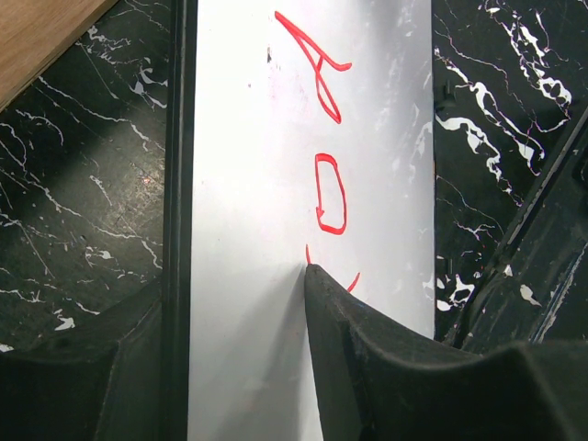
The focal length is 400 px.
(1) Verify: the spot at <330, 125> has smaller depth from the camera than the spot at <487, 73>.
Solution: Yes
(2) From this vantage point, how far off is the spot at <511, 61> (cm)? Roughly is fine.
Solution: 42cm
(3) Give me the depth of the spot at <512, 364>. Answer in cm. Roughly is fine.
Solution: 4cm
(4) How long would a straight line from the spot at <514, 419> to the spot at <558, 322> be (cm)? Roughly is fine.
Solution: 45cm
(5) How far are the spot at <512, 364> and the spot at <487, 73> from each other (cm)? Roughly is fine.
Solution: 43cm
